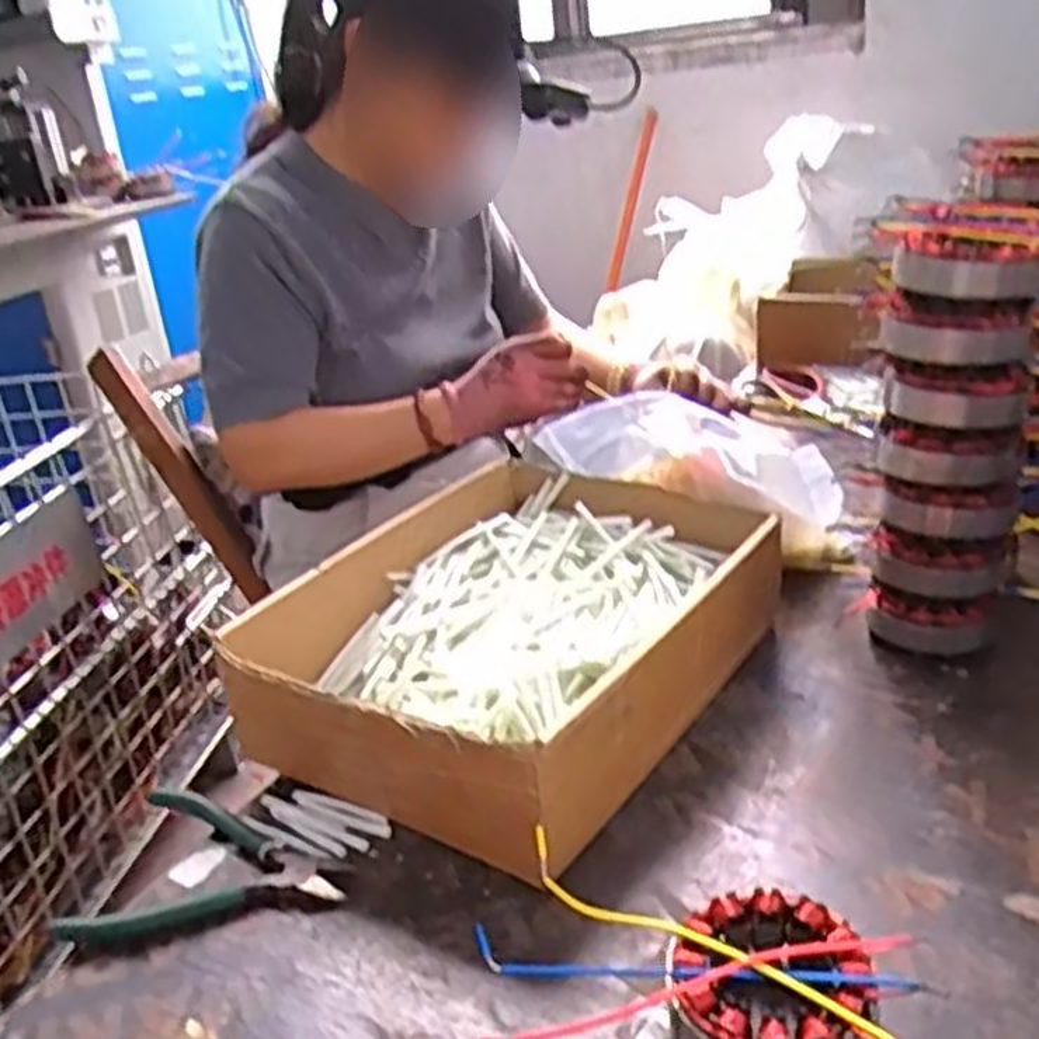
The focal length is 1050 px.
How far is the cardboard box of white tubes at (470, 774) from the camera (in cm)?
69.6
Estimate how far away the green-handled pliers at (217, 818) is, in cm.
58.5
